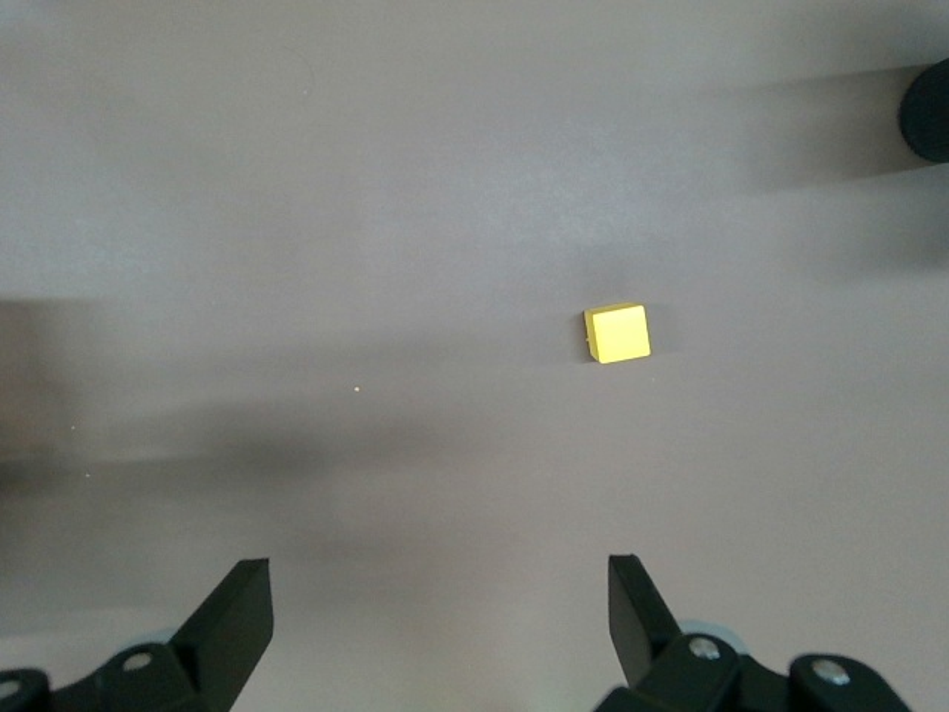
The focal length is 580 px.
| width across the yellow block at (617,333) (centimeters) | 5.8 |
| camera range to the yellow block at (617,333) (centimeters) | 54.9 |
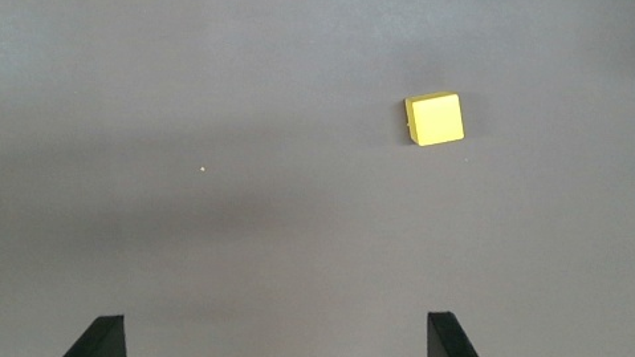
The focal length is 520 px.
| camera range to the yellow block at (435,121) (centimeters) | 55.2 |
